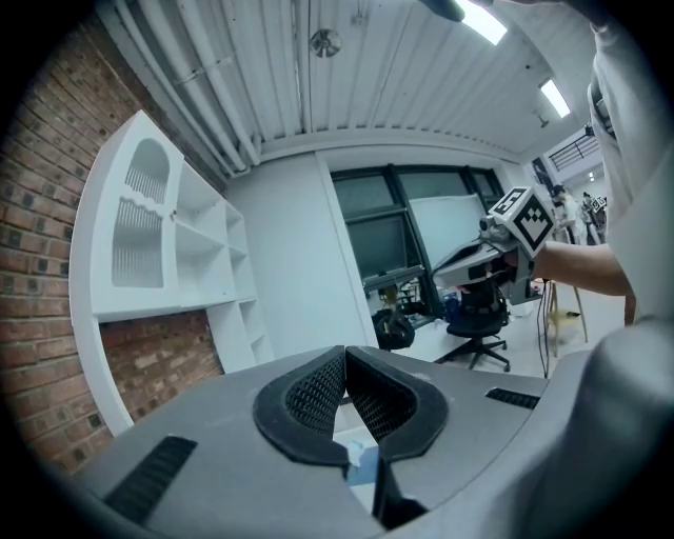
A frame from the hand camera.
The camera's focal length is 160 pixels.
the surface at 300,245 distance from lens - 1.46 metres.
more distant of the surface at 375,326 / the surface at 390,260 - The surface at 390,260.
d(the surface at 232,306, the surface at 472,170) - 4.12 metres.
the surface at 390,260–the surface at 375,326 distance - 0.86 metres.
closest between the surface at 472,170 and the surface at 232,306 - The surface at 232,306.
